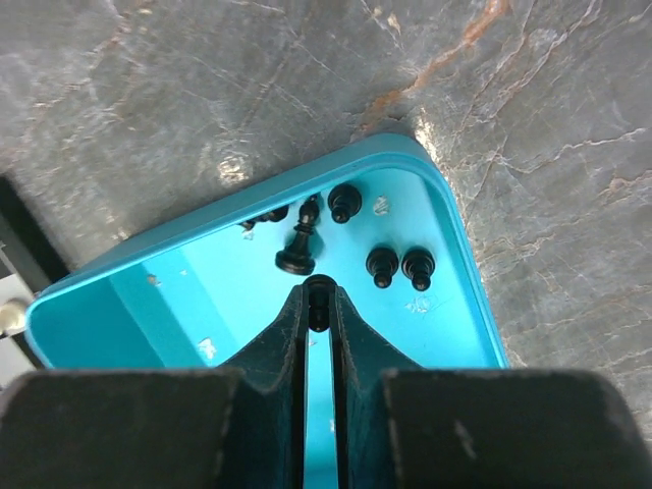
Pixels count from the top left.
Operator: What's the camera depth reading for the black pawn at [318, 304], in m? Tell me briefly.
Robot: Estimated at 0.142 meters.
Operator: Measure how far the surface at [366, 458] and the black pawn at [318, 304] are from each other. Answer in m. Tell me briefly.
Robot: My estimate is 0.082 meters.
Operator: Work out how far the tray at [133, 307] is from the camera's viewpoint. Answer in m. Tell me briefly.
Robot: About 0.224 meters.
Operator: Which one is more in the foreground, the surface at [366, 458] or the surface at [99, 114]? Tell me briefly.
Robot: The surface at [366, 458] is nearer.
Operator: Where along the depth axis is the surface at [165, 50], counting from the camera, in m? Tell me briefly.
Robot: Somewhere near 0.173 meters.
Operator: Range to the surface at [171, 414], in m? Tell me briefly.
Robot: 0.032 meters.
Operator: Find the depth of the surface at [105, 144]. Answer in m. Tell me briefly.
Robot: 0.193 meters.
